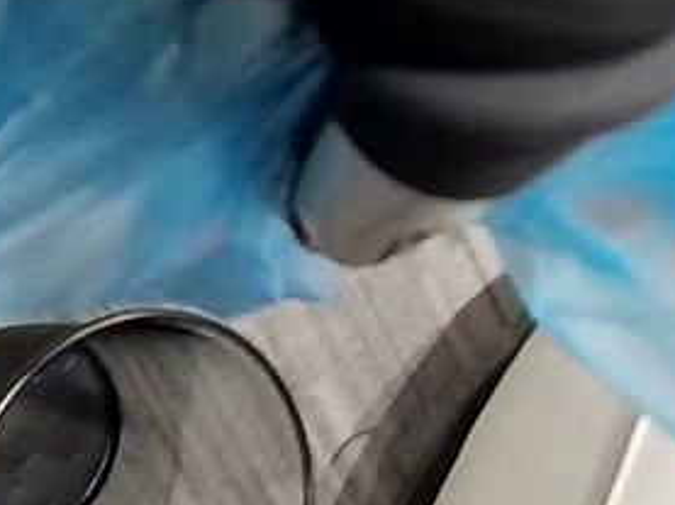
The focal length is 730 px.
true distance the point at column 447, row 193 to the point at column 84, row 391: 0.59 meters
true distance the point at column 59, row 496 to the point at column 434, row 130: 0.63 meters
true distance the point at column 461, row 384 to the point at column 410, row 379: 0.09 meters
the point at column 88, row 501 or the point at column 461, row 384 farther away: the point at column 461, row 384
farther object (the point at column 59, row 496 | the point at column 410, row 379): the point at column 410, row 379
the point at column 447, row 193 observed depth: 0.08 meters
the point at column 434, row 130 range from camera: 0.07 meters
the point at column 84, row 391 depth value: 0.62 meters
